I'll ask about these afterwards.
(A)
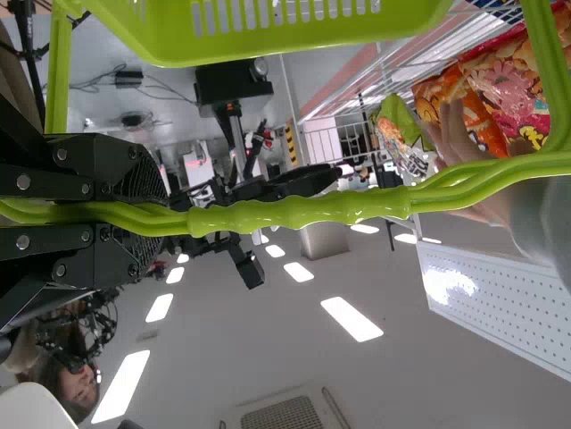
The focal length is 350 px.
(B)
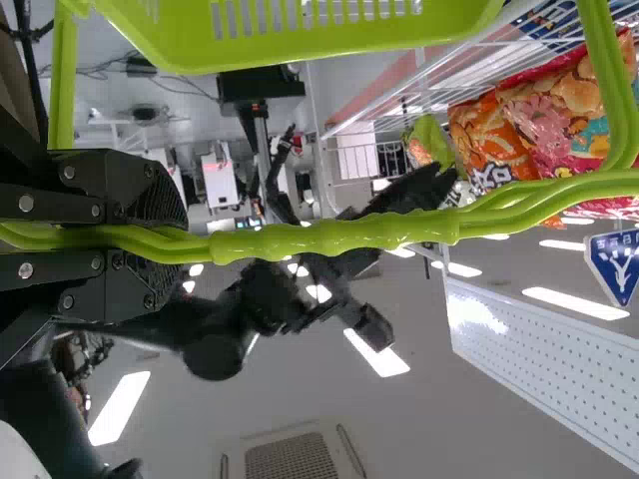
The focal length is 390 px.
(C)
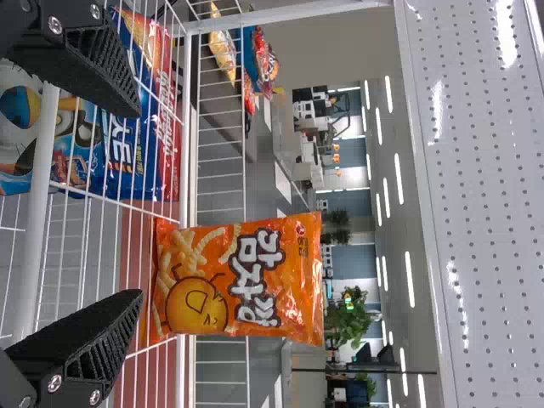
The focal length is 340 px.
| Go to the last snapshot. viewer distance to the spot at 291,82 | 239.1 cm. |
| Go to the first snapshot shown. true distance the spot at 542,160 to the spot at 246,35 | 26.1 cm. |
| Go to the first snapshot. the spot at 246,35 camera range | 31.5 cm. |
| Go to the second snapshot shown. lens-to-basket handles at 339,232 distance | 14.5 cm. |
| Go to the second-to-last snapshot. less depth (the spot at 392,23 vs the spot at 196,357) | The spot at 392,23. |
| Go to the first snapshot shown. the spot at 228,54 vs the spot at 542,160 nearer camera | The spot at 542,160. |
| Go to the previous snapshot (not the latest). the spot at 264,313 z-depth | 45.3 cm. |
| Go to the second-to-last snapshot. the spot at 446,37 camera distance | 29.4 cm. |
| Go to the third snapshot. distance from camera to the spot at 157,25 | 49.9 cm. |
